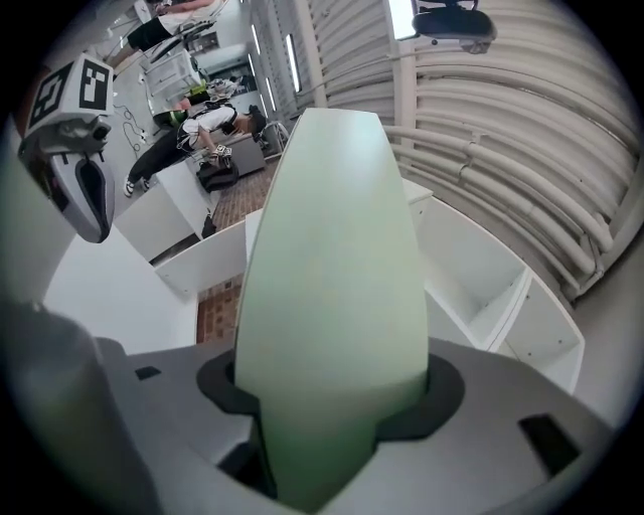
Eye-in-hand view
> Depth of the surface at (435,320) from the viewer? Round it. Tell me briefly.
Looks like 10 in.
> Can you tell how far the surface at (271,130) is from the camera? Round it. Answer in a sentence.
The depth is 90 in.
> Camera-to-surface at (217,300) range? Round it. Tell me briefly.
Roughly 27 in from the viewpoint.
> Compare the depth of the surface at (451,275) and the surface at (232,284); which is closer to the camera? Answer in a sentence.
It's the surface at (451,275).
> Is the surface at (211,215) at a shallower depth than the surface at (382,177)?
No.
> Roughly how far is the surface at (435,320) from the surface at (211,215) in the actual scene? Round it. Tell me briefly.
Straight line: 72 in.
